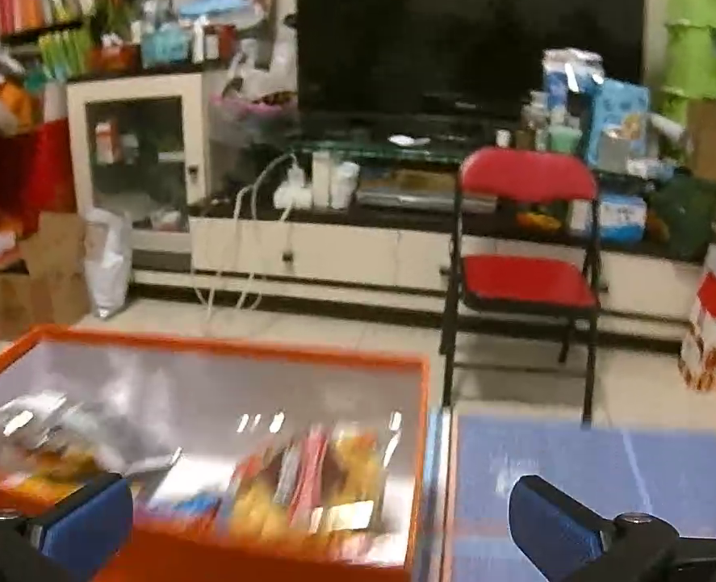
### How far away does pixel x=387, y=270 sit from the point where this was shot? [feet]
Around 5.0 feet

### Quick one: depth of pixel x=469, y=386? [feet]
Around 4.3 feet

### Not the pixel distance, the real one: how far is pixel x=588, y=110 from pixel x=469, y=386? [feet]
Around 2.6 feet

### Depth to pixel x=102, y=295, please. [feet]
Around 5.2 feet

### Say which is nearer to the lens: pixel x=254, y=30 or pixel x=588, y=110.
Pixel x=588, y=110

### How far apart, point to point, are pixel x=254, y=30 and pixel x=387, y=270? [feet]
Around 3.2 feet

### distance from camera to pixel x=683, y=320? [feet]
Around 4.6 feet

### Based on this photo, what's the distance between pixel x=683, y=320 and pixel x=408, y=228? [feet]
Around 2.5 feet

